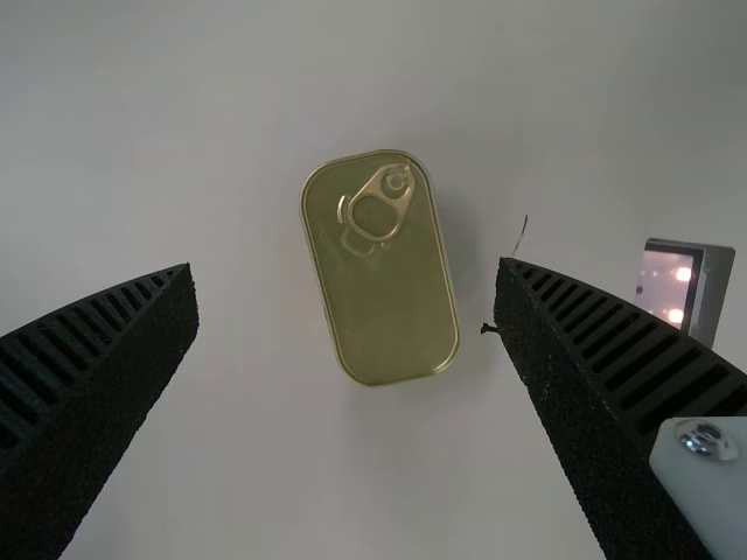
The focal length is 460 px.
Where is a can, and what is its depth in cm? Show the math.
Position in the image: (392, 292)
Edge pixels: (355, 155), (408, 380)
Size in pixels = sqrt((408 - 355)**2 + (380 - 155)**2) = 231 px
Actual size ~ 10.1 cm
Distance = focal length * actual size / size in pixels = 460 * 10.1 / 231 = 20.1 cm
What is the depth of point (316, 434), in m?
0.262
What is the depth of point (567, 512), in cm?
27.5
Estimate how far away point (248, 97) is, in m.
0.231
